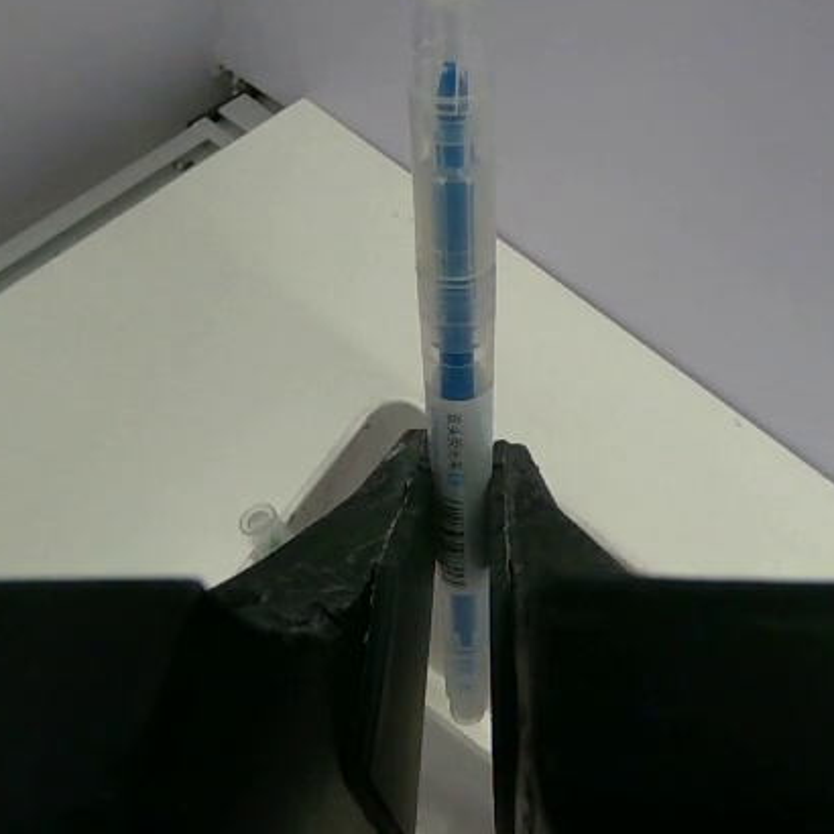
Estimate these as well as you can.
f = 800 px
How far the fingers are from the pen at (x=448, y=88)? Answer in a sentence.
The gap between the jaw tips and the pen at (x=448, y=88) is about 0.080 m.
